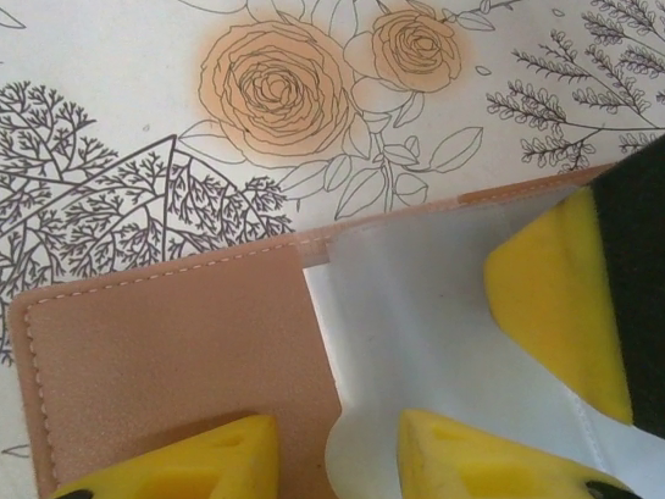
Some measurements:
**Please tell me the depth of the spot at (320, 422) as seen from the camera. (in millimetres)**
About 100 millimetres

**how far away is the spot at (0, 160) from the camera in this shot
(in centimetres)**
About 10.0 centimetres

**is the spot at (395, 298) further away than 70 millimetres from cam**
Yes

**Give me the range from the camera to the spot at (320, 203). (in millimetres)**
About 115 millimetres

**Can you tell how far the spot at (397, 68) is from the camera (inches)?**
About 5.1 inches

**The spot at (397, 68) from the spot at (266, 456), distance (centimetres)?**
About 10.2 centimetres

